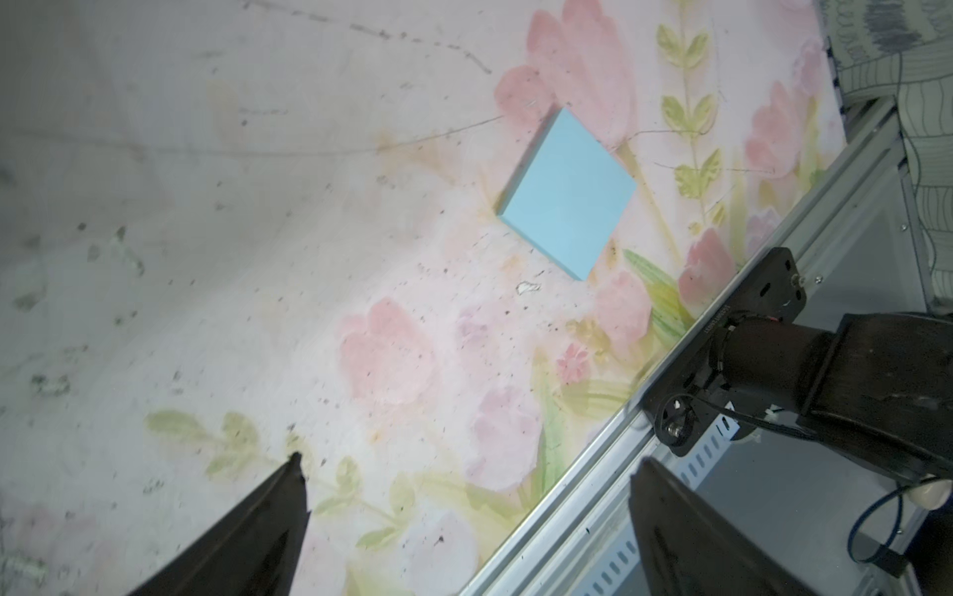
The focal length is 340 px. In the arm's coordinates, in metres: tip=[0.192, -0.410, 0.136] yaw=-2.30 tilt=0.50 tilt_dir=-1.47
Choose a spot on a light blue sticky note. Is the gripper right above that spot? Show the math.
Light blue sticky note: at (571, 189)
Going straight down, the gripper lands at: (403, 355)
Gap right in the picture ≈ 0.110 m
Gap up in the picture ≈ 0.099 m
Picture right, in the arm's axes = (cos(yaw), sin(yaw)) = (cos(-2.30), sin(-2.30)) = (-0.666, -0.746)
Picture up, in the arm's axes = (-sin(yaw), cos(yaw)) = (0.746, -0.666)
Move = gap right × picture right + gap up × picture up = 0.110 × (-0.666, -0.746) + 0.099 × (0.746, -0.666) = (0.001, -0.148) m
New position = tip + move = (0.192, -0.410) + (0.001, -0.148) = (0.193, -0.558) m
Distance to move = √(0.001² + (-0.148)²) = 0.148 m
Lined up (within 0.02 m)? 0.148 ≥ 0.02, so no
